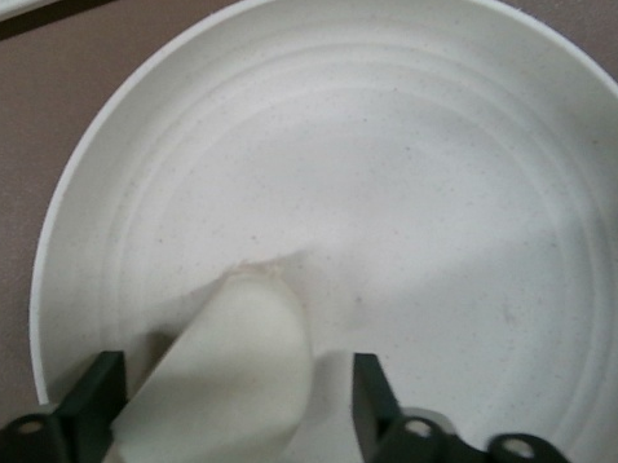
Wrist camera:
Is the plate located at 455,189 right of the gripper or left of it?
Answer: right
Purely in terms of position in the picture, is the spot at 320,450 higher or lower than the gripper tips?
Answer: lower
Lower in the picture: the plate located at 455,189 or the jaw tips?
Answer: the jaw tips
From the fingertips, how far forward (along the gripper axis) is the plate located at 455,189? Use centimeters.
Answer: 0.8 centimeters
